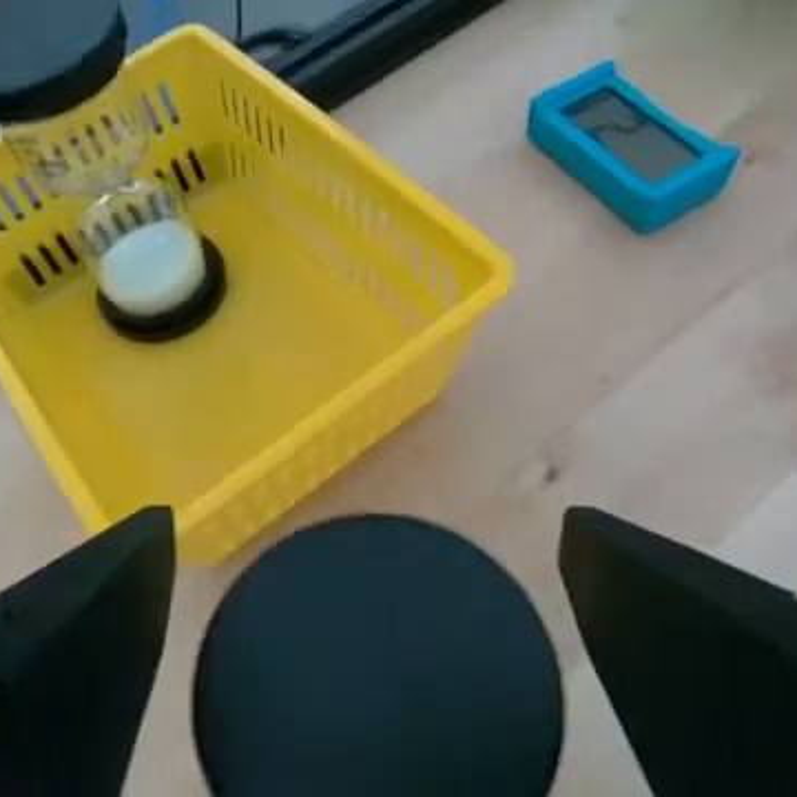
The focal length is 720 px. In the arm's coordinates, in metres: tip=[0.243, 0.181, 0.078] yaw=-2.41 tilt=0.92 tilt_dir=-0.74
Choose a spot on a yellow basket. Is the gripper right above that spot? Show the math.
Yellow basket: pixel (209, 421)
Where the gripper would land: (385, 651)
Error right in the picture ≈ -0.048 m
Error up in the picture ≈ 0.069 m
Picture right, in the arm's axes = (cos(yaw), sin(yaw)) = (cos(-2.41), sin(-2.41)) = (-0.744, -0.668)
Picture up, in the arm's axes = (-sin(yaw), cos(yaw)) = (0.668, -0.744)
Move = error right × picture right + error up × picture up = -0.048 × (-0.744, -0.668) + 0.069 × (0.668, -0.744) = (0.082, -0.019) m
New position = tip + move = (0.243, 0.181) + (0.082, -0.019) = (0.325, 0.162) m
Length of the move = √(0.082² + (-0.019)²) = 0.084 m
Lined up (within 0.02 m)? 0.084 ≥ 0.02, so no
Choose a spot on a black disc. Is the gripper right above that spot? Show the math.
Black disc: pixel (370, 609)
Where the gripper would land: (385, 651)
Error right in the picture ≈ 0.001 m
Error up in the picture ≈ -0.017 m, after correcting for the viewing angle (in raw pixels, the point is above the landing spot)
Picture right, in the arm's axes = (cos(yaw), sin(yaw)) = (cos(-2.41), sin(-2.41)) = (-0.744, -0.668)
Picture up, in the arm's axes = (-sin(yaw), cos(yaw)) = (0.668, -0.744)
Move = error right × picture right + error up × picture up = 0.001 × (-0.744, -0.668) + (-0.017) × (0.668, -0.744) = (-0.012, 0.012) m
New position = tip + move = (0.243, 0.181) + (-0.012, 0.012) = (0.231, 0.193) m
Length of the move = √((-0.012)² + 0.012²) = 0.017 m
Lined up (within 0.02 m)? 0.017 < 0.02, so yes
